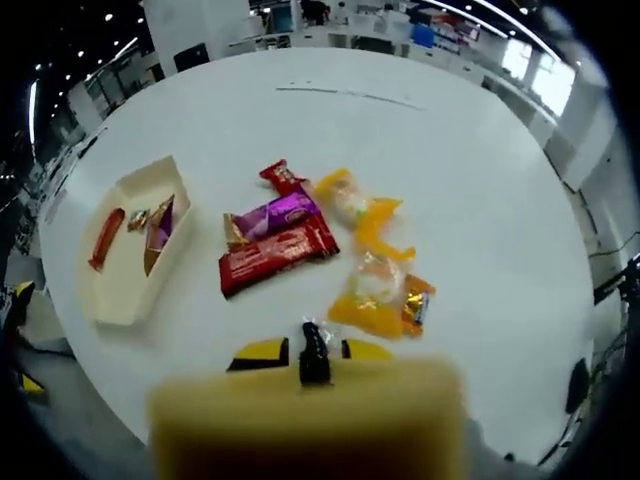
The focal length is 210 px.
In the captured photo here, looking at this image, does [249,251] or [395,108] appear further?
[395,108]

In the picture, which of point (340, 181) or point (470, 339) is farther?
point (340, 181)

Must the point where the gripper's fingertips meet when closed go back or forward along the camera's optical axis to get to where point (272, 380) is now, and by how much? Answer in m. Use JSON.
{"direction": "back", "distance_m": 0.067}

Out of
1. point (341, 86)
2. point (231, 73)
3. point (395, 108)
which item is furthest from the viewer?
point (231, 73)

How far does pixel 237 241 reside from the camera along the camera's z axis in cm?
15.8

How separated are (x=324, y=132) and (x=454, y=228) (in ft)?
0.62

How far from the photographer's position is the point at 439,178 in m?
0.20

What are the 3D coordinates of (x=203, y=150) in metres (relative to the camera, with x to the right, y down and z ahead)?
(-0.155, -0.131, 0.241)

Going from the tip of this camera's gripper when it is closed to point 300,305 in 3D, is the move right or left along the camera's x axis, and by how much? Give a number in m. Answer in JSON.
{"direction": "left", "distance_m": 0.022}

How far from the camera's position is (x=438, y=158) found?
0.22 meters

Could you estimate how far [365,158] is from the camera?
0.21 m

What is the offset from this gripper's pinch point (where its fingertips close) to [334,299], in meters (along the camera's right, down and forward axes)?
(0.003, -0.016, 0.018)

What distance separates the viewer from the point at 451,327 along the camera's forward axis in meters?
0.13

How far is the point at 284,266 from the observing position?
0.15 metres

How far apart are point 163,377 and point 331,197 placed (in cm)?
21.6

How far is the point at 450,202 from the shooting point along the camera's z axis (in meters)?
0.18

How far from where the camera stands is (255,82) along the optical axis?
36.8cm

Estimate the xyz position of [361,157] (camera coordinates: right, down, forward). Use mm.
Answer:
(51, -96, 214)

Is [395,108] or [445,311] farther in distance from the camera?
[395,108]

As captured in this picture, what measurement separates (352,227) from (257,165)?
0.13 metres

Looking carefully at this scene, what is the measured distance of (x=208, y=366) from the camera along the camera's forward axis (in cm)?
12.4

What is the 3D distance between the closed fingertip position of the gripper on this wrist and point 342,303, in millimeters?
19

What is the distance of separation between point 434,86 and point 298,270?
582mm

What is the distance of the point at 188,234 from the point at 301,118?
217mm

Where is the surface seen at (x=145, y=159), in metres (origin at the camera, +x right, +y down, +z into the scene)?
(-0.300, -0.151, 0.258)

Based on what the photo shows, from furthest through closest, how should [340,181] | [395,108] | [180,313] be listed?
[395,108]
[340,181]
[180,313]

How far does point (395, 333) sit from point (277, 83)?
1.588 feet
